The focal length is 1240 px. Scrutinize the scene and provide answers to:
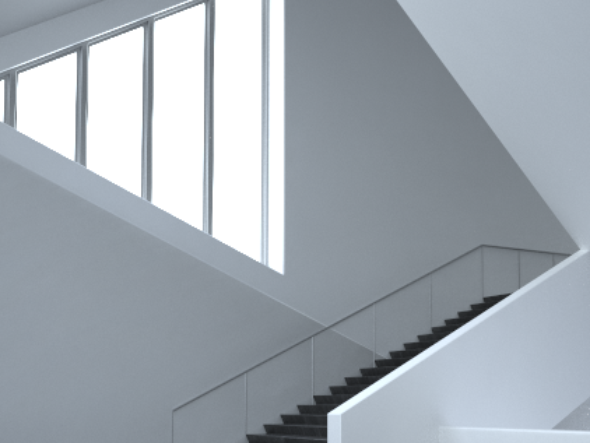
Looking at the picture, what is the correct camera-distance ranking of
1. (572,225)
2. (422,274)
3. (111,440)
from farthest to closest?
(422,274) > (111,440) > (572,225)

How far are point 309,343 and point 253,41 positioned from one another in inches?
228

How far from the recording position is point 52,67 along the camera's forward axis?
20.9m

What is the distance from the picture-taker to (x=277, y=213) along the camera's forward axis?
75.2 ft

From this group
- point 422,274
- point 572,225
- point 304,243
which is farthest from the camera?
point 422,274

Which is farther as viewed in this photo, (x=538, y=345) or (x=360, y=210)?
(x=360, y=210)

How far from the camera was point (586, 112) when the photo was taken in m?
14.9

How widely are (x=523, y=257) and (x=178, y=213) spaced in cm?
838

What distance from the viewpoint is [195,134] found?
2250cm

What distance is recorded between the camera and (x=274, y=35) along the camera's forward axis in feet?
77.1

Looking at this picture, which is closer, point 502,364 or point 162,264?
point 502,364

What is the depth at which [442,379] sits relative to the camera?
16.0m

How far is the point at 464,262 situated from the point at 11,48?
10.4 m

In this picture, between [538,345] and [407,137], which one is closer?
[538,345]

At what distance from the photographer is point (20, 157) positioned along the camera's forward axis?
1969 cm

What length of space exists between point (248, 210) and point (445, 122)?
5081 millimetres

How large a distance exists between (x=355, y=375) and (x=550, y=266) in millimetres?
6121

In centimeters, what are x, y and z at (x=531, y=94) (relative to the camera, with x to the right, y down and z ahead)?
(300, -161, 1567)

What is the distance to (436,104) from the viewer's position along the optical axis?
2550cm

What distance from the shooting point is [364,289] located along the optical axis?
23738mm

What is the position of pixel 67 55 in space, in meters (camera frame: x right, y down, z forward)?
(-3.82, -2.79, 21.05)

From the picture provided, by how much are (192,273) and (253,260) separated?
134 cm

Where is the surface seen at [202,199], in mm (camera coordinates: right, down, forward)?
(-1670, -399, 22403)
